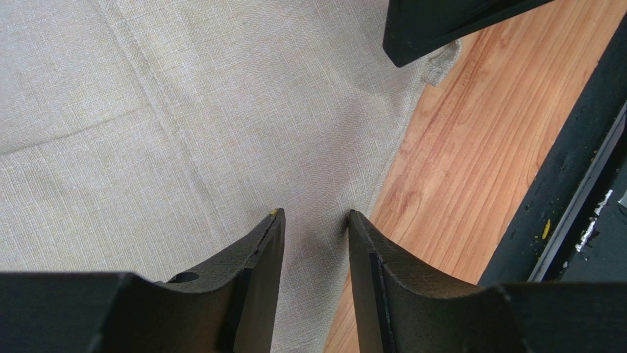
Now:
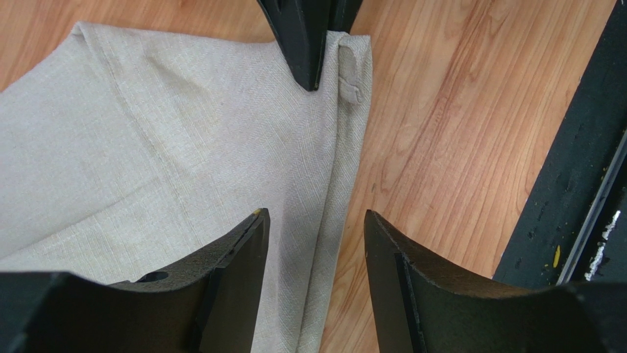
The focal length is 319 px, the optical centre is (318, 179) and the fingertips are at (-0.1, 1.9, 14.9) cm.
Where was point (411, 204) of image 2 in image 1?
[429, 168]
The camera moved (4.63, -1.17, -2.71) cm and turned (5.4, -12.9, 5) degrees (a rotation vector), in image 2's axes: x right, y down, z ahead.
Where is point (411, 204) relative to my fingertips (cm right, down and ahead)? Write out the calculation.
Same point in image 1: (429, 168)
Lens distortion: small
With the camera's turn undone = (429, 168) rotated by (-5.4, 12.9, -5) degrees = (518, 185)
Shift in x = 518 − 411 = 107 px
Pixels from centre = 518 − 318 = 200 px
Depth = (focal length × move right − pixels from centre × move ahead) / shift = (319 × 4.63 − 200 × (-2.71)) / 107 = (1476.97 − (-542)) / 107 = 2018.97 / 107 = 18.9 cm
Right of the camera = (x − centre x) × depth / focal length = (411 − 318) × 18.9 / 319 = 5.5 cm
Down from the camera = (y − centre y) × depth / focal length = (204 − 179) × 18.9 / 319 = 1.5 cm
From the fingertips = (right, down, depth) − fingertips = (5.5, 1.5, 18.9) − (-0.1, 1.9, 14.9) = (5.6, -0.4, 4.0) cm
Is that point where the fingertips would close? no
